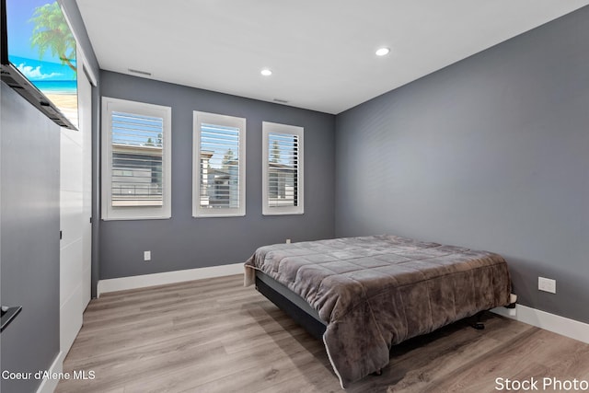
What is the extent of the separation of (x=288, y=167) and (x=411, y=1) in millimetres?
2991

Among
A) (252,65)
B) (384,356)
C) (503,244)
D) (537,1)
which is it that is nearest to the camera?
(384,356)

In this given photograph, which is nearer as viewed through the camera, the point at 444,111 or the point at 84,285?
the point at 84,285

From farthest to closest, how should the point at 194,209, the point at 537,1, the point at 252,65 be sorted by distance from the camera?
1. the point at 194,209
2. the point at 252,65
3. the point at 537,1

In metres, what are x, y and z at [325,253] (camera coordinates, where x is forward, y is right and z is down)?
(2.71, 0.31, 0.57)

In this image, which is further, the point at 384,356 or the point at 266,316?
the point at 266,316

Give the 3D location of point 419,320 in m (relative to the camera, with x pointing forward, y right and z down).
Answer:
(1.99, 0.91, 0.91)

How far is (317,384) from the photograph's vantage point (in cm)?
174

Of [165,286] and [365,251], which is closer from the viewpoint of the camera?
[365,251]

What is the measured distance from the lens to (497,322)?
2613 mm

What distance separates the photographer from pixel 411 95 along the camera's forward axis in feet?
12.3

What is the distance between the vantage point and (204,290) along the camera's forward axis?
345 cm

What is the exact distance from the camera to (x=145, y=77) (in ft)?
11.8

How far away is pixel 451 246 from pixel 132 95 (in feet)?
14.4

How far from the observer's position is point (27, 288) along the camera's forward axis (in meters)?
1.37

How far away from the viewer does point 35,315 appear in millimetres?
1468

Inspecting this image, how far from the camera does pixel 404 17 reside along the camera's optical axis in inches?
94.4

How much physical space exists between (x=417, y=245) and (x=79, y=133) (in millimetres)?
3679

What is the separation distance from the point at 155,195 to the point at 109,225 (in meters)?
0.64

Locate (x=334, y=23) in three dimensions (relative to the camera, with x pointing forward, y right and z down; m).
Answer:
(2.50, 0.37, -1.59)

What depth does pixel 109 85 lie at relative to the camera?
11.2 feet

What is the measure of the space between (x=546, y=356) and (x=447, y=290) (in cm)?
80

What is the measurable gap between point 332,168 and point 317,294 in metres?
3.57
